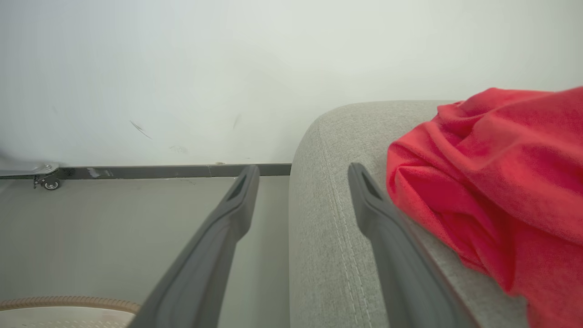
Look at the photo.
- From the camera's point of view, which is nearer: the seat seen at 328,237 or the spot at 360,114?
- the seat seen at 328,237
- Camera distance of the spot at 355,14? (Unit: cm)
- 47.4 cm
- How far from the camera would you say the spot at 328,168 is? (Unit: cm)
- 25.9 cm
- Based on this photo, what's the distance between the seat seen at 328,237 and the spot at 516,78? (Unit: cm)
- 72.5 cm
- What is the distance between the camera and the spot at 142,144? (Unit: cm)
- 67.6 cm
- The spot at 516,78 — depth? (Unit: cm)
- 55.6 cm
